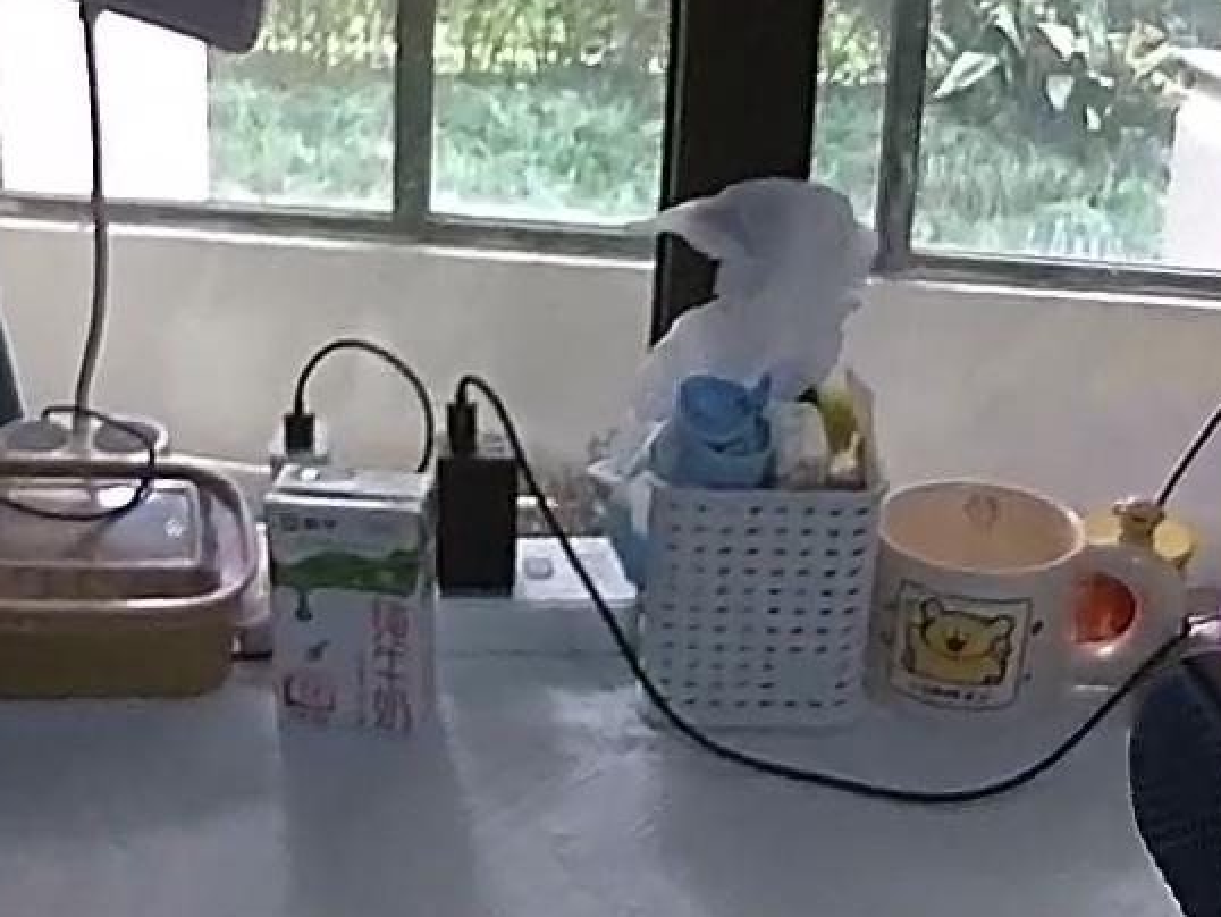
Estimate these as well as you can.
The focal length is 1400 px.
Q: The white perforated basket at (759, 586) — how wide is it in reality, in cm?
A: 9.6
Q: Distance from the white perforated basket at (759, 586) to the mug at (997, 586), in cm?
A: 10.1
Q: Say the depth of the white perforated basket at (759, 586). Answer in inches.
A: 21.9
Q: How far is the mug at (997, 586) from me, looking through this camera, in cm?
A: 55.0
